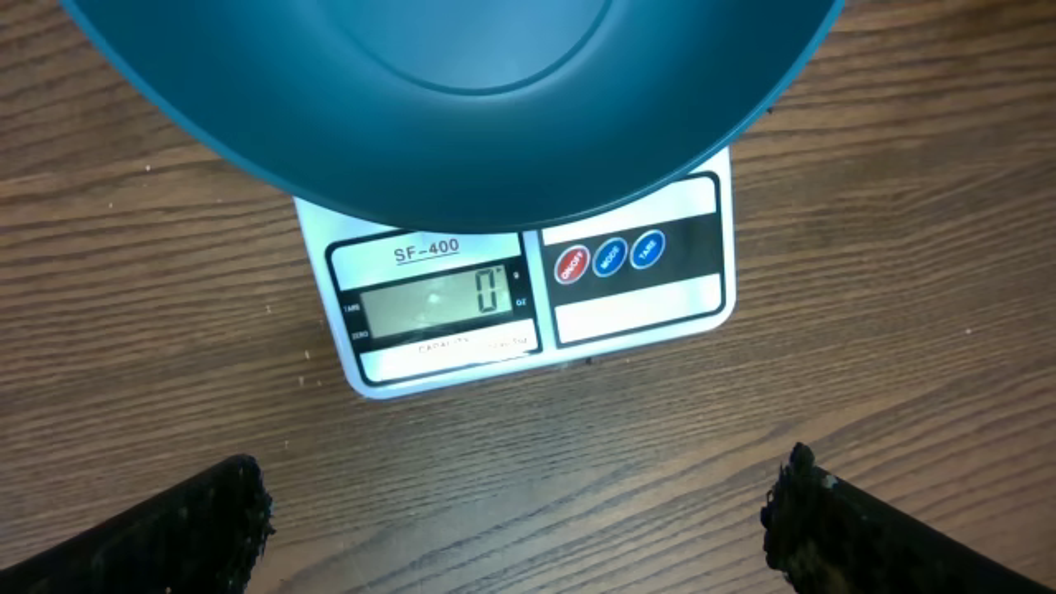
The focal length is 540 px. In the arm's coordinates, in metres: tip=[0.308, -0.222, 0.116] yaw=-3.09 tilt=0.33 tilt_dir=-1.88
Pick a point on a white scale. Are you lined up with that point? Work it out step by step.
White scale: pixel (528, 282)
Spot straight below the gripper: (493, 345)
Error right in the picture ≈ 0.012 m
Error up in the picture ≈ 0.023 m
Picture right, in the arm's axes = (cos(yaw), sin(yaw)) = (cos(-3.09), sin(-3.09)) = (-0.999, -0.052)
Picture up, in the arm's axes = (-sin(yaw), cos(yaw)) = (0.052, -0.999)
Move = error right × picture right + error up × picture up = 0.012 × (-0.999, -0.052) + 0.023 × (0.052, -0.999) = (-0.011, -0.024) m
Target = tip + move = (0.308, -0.222) + (-0.011, -0.024) = (0.297, -0.246) m
Length of the move = √((-0.011)² + (-0.024)²) = 0.026 m
Lined up (within 0.02 m)? 0.026 ≥ 0.02, so no
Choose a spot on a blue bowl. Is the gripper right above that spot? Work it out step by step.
Blue bowl: pixel (446, 99)
Spot straight below the gripper: (493, 345)
Error right in the picture ≈ -0.017 m
Error up in the picture ≈ 0.085 m
Picture right, in the arm's axes = (cos(yaw), sin(yaw)) = (cos(-3.09), sin(-3.09)) = (-0.999, -0.052)
Picture up, in the arm's axes = (-sin(yaw), cos(yaw)) = (0.052, -0.999)
Move = error right × picture right + error up × picture up = -0.017 × (-0.999, -0.052) + 0.085 × (0.052, -0.999) = (0.021, -0.084) m
Target = tip + move = (0.308, -0.222) + (0.021, -0.084) = (0.329, -0.306) m
Length of the move = √(0.021² + (-0.084)²) = 0.087 m
Lined up (within 0.02 m)? 0.087 ≥ 0.02, so no
